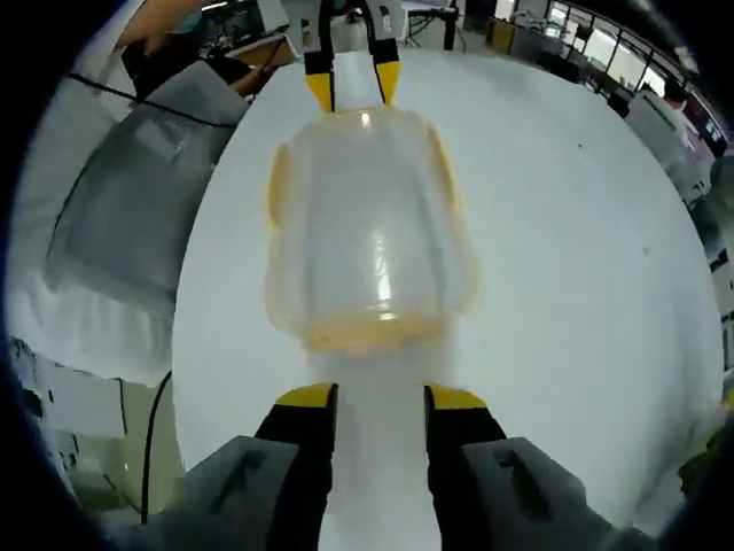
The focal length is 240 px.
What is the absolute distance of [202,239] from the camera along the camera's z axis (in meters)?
0.221

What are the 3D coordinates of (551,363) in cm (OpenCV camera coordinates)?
(14.3, 6.9, 15.2)

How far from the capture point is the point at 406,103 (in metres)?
0.292

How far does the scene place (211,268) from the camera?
20.5cm

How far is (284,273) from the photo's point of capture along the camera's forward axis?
19.7 cm

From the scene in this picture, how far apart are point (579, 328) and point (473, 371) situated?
0.381 feet

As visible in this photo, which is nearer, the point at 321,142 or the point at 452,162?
the point at 452,162

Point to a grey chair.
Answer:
(138, 218)

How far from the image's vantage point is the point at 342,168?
0.240 metres

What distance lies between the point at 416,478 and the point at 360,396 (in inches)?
3.05

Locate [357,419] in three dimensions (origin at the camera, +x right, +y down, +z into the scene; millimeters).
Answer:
(-14, 99, 151)

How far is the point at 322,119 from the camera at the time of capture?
11.22 inches

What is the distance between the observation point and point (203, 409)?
0.153 m

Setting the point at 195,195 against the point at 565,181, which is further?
the point at 195,195

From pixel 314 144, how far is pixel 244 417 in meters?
0.302

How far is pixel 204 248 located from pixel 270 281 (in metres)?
0.105

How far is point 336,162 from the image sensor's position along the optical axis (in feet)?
0.801

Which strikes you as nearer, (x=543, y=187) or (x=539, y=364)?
(x=539, y=364)
